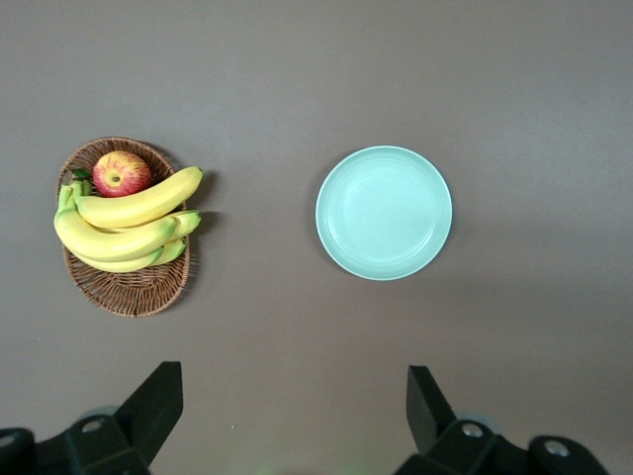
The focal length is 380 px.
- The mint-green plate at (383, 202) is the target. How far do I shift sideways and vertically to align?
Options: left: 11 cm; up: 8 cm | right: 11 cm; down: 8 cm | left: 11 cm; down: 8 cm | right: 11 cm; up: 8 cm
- right: 11 cm; up: 8 cm
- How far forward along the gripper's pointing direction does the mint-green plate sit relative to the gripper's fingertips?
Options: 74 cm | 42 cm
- 42 cm
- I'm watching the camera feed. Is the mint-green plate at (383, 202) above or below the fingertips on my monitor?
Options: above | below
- above
